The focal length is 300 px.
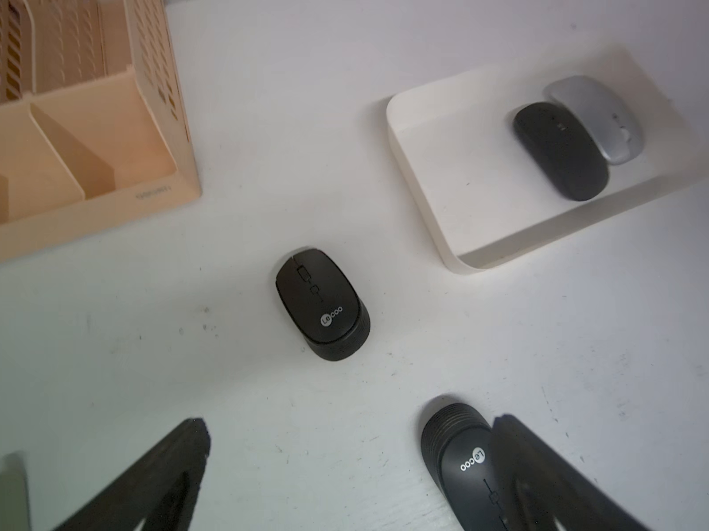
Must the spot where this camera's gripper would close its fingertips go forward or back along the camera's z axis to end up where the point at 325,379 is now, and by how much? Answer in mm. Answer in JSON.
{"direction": "forward", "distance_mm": 165}

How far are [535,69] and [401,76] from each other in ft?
0.532

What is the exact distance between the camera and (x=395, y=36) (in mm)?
376

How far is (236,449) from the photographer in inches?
9.70

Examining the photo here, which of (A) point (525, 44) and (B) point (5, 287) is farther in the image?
(A) point (525, 44)

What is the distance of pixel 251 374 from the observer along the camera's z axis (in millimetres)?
263

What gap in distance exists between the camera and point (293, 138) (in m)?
0.332

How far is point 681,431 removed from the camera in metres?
0.251

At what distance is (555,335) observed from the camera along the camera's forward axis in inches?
10.67

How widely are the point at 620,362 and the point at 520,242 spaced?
0.417ft

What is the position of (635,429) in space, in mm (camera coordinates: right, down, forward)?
(233, 128, 251)

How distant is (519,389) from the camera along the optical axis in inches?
10.19

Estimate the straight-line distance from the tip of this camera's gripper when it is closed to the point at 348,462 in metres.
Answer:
0.179

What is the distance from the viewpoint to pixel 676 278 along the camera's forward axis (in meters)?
0.286

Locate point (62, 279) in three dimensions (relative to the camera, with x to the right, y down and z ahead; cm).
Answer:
(-28.2, 1.3, 28.5)

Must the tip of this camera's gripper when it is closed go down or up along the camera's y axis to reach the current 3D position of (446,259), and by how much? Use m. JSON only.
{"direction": "up", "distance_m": 0.054}

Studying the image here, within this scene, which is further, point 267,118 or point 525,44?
point 525,44

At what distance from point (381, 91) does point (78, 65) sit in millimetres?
320

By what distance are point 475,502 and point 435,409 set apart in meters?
0.063

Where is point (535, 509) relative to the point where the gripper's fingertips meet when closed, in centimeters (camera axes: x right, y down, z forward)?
(4.8, 1.1, -1.7)

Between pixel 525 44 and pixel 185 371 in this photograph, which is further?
pixel 525 44

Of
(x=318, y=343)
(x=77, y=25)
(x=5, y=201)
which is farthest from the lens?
(x=77, y=25)

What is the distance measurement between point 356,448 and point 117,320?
24.3cm

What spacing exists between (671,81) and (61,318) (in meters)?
0.702

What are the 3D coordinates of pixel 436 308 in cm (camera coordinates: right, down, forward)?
(7.6, 3.7, 27.8)

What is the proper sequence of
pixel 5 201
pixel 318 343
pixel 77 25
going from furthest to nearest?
pixel 77 25, pixel 5 201, pixel 318 343

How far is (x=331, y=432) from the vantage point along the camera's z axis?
0.820 feet
